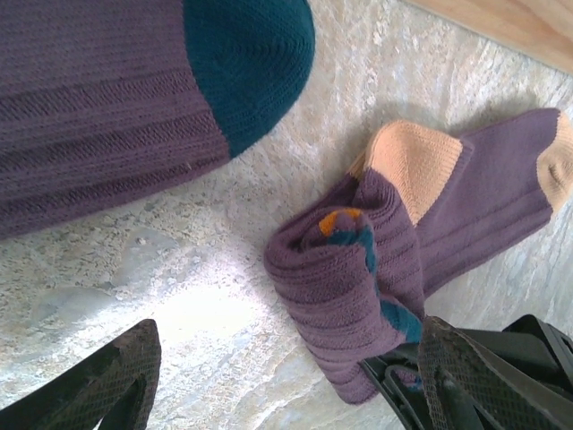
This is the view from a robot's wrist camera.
depth diff the purple sock at (488, 193) - the point at (99, 76) (millimetres): 108
distance camera to the roll at (345, 296) (millimetres): 121
d(the point at (150, 55), the roll at (345, 296)) (millimetres): 95
the point at (407, 245) vs the point at (166, 313) farther: point at (407, 245)
nearest to cam (the point at (150, 55)|the point at (217, 169)): point at (150, 55)
estimated 3D distance, the purple sock at (488, 193) to the point at (166, 313) (millimetres): 180
3D dist the point at (99, 76) to the point at (329, 215) (millimetres): 86
